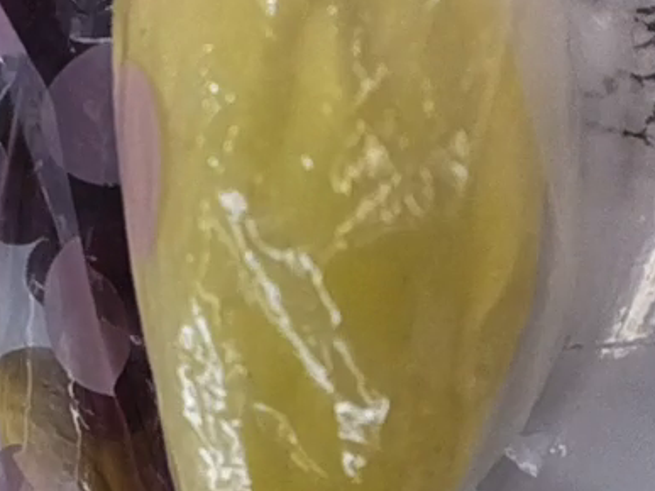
- Estimate how far from the lens the spot at pixel x=577, y=359 is.
(1) 4.4 cm (2) 1.0 cm (3) 9.2 cm (4) 2.1 cm
- 3
- Given the spot at pixel x=643, y=385 and the spot at pixel x=385, y=193, return the one closer to the camera.
(1) the spot at pixel x=643, y=385 (2) the spot at pixel x=385, y=193
- 2
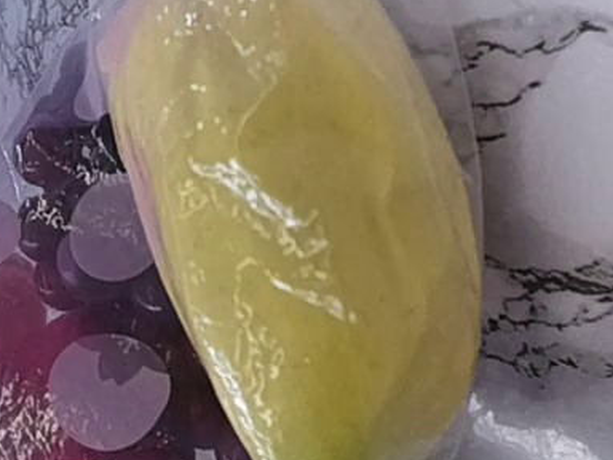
- Estimate how far from the lens the spot at pixel x=559, y=88 is.
(1) 9.5 cm (2) 66.9 cm (3) 34.9 cm (4) 18.2 cm
- 1
- Given the spot at pixel x=473, y=107 and the spot at pixel x=374, y=350, return the one closer to the camera.
(1) the spot at pixel x=473, y=107 (2) the spot at pixel x=374, y=350
- 2
